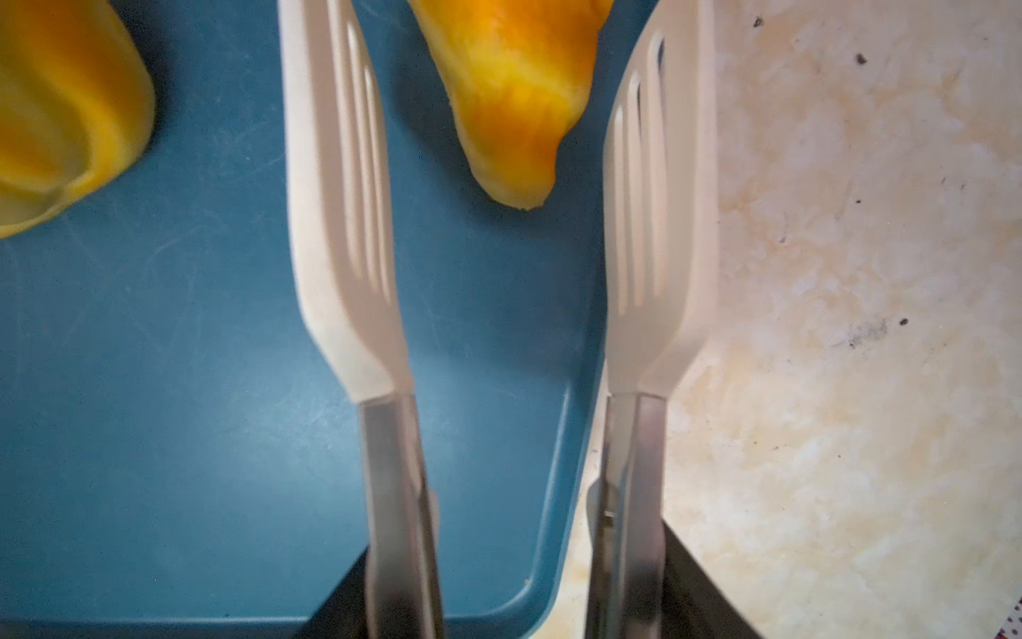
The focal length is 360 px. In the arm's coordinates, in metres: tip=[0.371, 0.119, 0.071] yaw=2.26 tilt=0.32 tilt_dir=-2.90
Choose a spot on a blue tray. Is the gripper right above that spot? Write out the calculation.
Blue tray: at (182, 507)
Spot straight below the gripper: (494, 419)
Offset right in the image ≈ -0.122 m
Offset up in the image ≈ -0.027 m
Image right, in the arm's axes = (cos(yaw), sin(yaw)) = (cos(2.26), sin(2.26)) = (-0.636, 0.772)
Image up, in the arm's axes = (-sin(yaw), cos(yaw)) = (-0.772, -0.636)
Move = offset right · image right + offset up · image up = -0.122 · (-0.636, 0.772) + (-0.027) · (-0.772, -0.636) = (0.098, -0.077) m
New position = tip + move = (0.371, 0.119) + (0.098, -0.077) = (0.469, 0.042) m
Distance to move = √(0.098² + (-0.077)²) = 0.125 m
Lined up (within 0.02 m)? 0.125 ≥ 0.02, so no
